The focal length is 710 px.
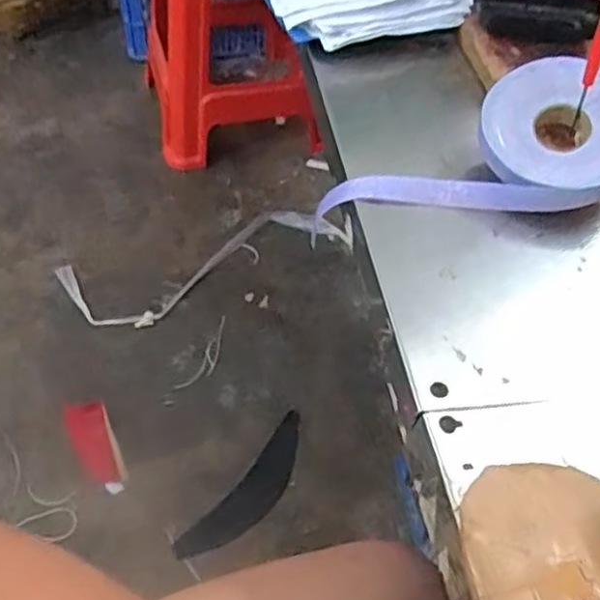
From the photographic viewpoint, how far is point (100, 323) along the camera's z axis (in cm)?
131.6

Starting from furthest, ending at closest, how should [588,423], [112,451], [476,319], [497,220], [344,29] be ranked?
[112,451] > [344,29] > [497,220] > [476,319] > [588,423]

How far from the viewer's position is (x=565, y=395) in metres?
0.402

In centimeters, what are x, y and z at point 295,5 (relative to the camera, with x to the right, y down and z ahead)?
(-0.4, -26.0, 63.0)

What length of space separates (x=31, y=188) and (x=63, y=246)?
199mm

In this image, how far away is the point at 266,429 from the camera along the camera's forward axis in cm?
117.7

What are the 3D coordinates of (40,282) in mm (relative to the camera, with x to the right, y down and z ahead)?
(-498, -33, 1365)

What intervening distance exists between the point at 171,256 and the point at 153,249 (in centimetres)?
4.5

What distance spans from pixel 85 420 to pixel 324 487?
410mm

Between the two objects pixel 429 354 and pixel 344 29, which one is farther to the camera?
pixel 344 29

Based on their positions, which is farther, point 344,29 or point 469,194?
point 344,29

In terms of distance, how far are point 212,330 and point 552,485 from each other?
0.995 meters

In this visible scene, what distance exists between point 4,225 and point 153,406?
0.513m

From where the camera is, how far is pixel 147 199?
151.7 cm

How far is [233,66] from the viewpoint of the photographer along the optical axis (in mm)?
1904

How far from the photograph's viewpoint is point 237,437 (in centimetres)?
117.3

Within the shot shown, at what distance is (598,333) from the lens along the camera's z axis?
16.90 inches

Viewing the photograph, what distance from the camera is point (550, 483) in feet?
1.196

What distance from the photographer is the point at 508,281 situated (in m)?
0.460

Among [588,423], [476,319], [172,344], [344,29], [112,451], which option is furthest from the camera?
[172,344]

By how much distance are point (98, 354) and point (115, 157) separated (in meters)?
0.523

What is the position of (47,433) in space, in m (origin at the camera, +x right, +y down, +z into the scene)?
(-0.421, 0.223, 1.189)

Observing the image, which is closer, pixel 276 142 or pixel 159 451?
pixel 159 451
